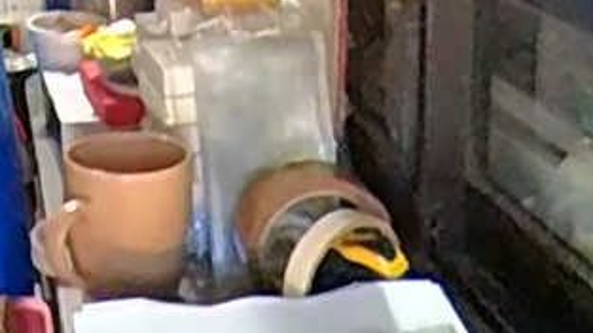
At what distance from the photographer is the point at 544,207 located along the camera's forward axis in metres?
0.729

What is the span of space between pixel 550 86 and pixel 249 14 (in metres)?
0.215

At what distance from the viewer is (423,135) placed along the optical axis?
2.320ft

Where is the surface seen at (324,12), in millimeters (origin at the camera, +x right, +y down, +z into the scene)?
(20, -109, 803)

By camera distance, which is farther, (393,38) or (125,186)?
(393,38)

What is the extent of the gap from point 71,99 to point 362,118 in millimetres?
316

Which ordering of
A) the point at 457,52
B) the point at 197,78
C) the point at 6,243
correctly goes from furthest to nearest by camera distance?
the point at 6,243
the point at 197,78
the point at 457,52

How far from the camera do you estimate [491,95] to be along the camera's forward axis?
0.712m

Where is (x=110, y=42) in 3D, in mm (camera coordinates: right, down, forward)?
(-163, -109, 990)

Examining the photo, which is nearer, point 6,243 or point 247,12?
point 247,12

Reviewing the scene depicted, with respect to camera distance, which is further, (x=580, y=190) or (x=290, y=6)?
(x=290, y=6)

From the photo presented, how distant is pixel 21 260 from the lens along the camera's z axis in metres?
1.071

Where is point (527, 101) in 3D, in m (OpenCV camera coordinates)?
(0.147, -0.042, 0.734)

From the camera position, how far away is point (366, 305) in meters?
0.649

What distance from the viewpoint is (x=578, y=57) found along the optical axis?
0.730 metres

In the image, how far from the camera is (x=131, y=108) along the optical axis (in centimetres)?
93.4

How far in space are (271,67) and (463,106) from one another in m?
0.153

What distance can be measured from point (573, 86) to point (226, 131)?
234 millimetres

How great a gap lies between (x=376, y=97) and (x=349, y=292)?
193mm

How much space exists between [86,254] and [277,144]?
6.59 inches

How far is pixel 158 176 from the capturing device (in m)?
0.700

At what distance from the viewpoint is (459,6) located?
26.54 inches

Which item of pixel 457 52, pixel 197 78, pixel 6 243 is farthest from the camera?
pixel 6 243
